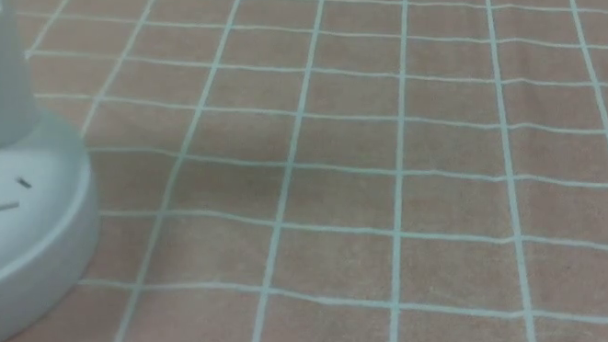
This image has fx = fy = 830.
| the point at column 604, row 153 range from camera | 38.2 cm |
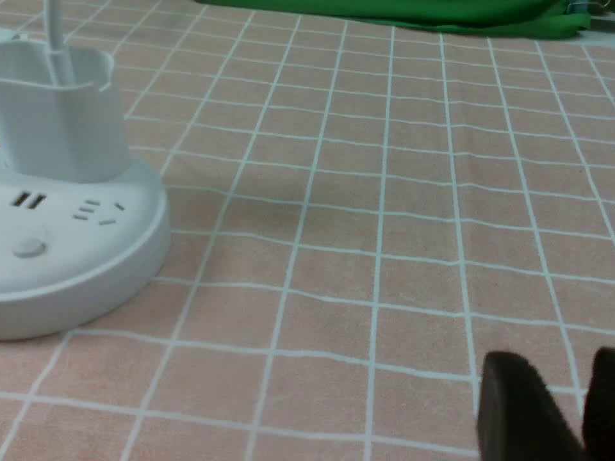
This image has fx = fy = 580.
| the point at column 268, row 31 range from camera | 58.7 cm |
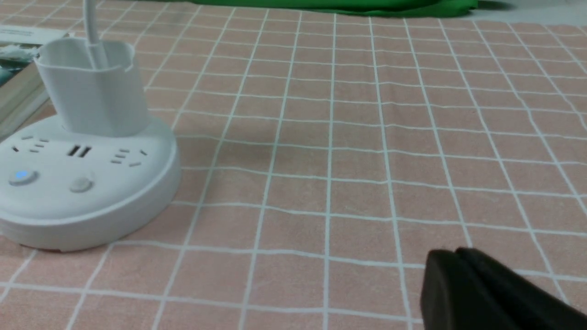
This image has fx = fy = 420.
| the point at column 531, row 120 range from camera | 41.8 cm |
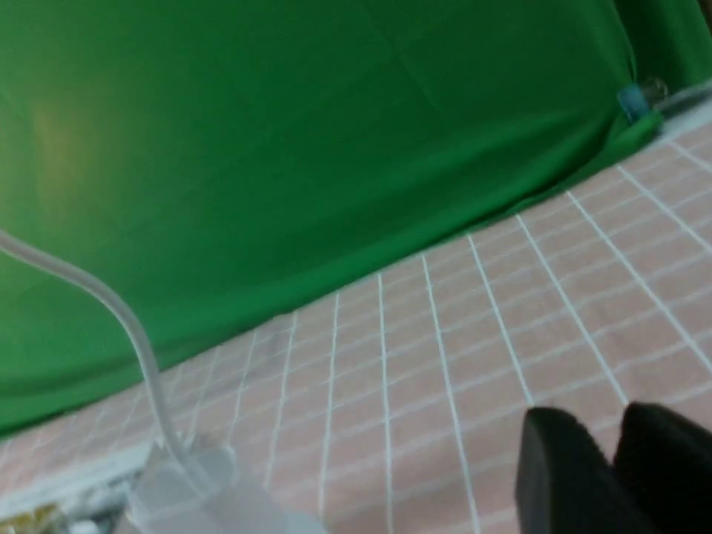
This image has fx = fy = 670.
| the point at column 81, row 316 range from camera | 76.6 cm |
